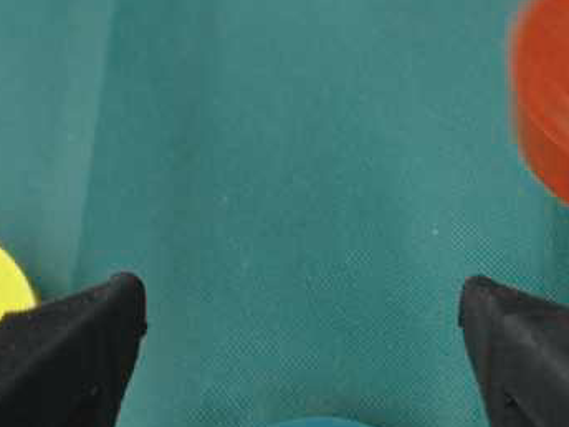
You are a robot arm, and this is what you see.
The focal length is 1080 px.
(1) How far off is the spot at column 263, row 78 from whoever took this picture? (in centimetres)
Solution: 35.2 centimetres.
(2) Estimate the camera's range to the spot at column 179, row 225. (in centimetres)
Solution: 33.0 centimetres.
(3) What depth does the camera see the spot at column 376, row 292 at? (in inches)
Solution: 12.6 inches.
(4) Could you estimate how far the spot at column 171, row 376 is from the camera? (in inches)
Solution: 12.2 inches.
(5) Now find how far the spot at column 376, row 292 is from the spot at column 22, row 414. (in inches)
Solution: 8.7 inches.
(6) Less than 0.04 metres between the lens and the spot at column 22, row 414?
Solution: No.
